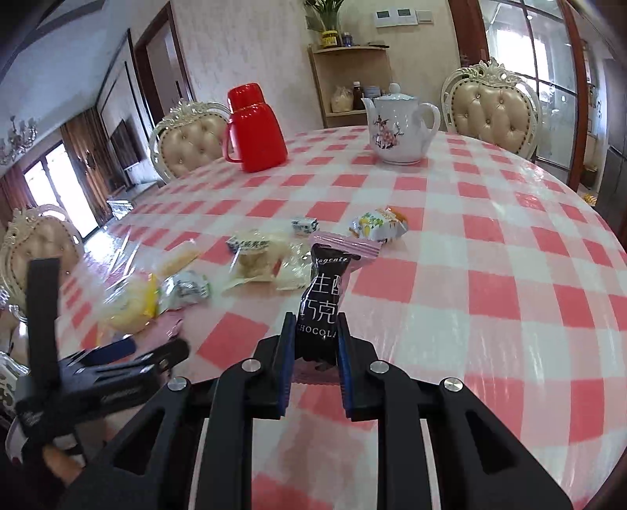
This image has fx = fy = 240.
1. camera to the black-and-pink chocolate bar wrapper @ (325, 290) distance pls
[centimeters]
11.6 centimeters
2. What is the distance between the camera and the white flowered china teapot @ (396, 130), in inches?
15.4 inches
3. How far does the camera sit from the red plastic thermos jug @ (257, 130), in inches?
20.5 inches
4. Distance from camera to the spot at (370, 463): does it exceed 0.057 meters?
Yes
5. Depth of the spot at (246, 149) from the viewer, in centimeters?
54.3 centimeters
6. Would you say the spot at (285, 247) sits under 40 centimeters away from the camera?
Yes
